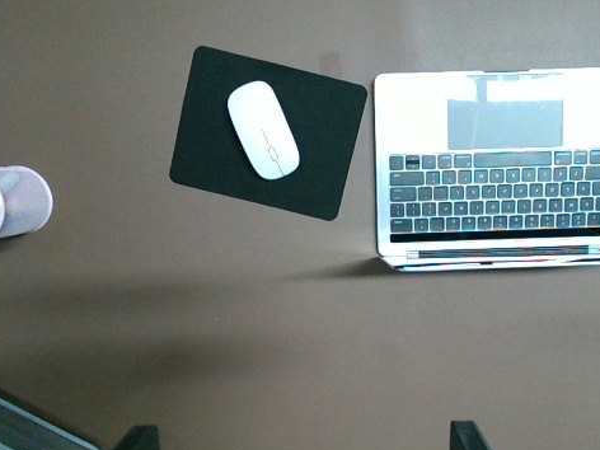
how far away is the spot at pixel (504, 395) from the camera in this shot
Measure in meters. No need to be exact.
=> ~0.59 meters.
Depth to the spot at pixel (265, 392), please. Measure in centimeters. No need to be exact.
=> ~62 centimeters.
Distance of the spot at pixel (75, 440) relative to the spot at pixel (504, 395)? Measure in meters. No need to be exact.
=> ~0.53 meters.
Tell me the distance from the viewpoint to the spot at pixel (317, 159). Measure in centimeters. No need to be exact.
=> ~59 centimeters.
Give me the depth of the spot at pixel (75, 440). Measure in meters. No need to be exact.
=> ~0.61 meters.
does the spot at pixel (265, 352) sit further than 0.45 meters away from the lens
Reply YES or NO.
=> YES.
